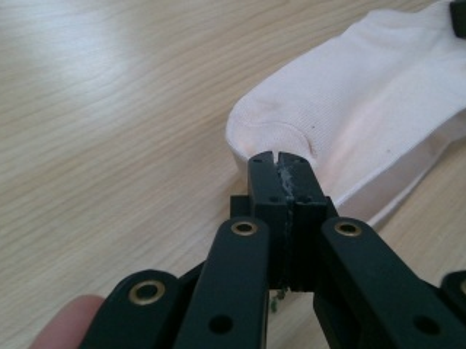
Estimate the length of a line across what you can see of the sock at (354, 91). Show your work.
Physical span: about 8.9 cm
Edges: (315, 49), (426, 170)
Span in the image = sqrt((426 - 315)^2 + (170 - 49)^2) = 164 px
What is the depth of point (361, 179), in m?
0.126
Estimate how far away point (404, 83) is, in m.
0.167
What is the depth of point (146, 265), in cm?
13.0
